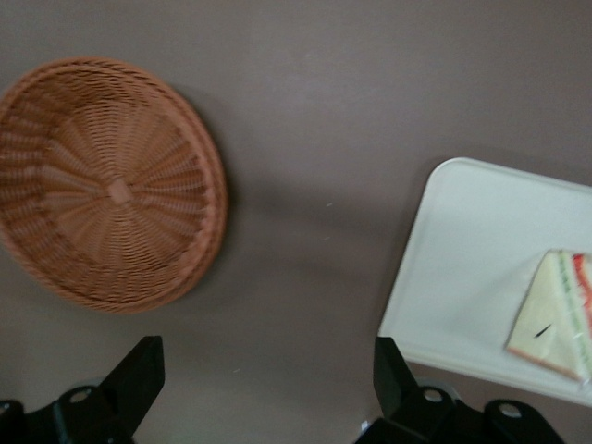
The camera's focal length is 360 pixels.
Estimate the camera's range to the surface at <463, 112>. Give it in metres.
0.400 metres.

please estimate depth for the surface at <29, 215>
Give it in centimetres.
Estimated at 45.1 centimetres.

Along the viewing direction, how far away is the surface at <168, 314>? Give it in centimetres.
I'd say 49.9 centimetres.

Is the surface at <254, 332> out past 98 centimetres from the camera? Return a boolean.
false

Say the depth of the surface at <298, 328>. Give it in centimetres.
Estimated at 48.7 centimetres.

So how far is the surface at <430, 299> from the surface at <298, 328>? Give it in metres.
Roughly 0.178 metres.

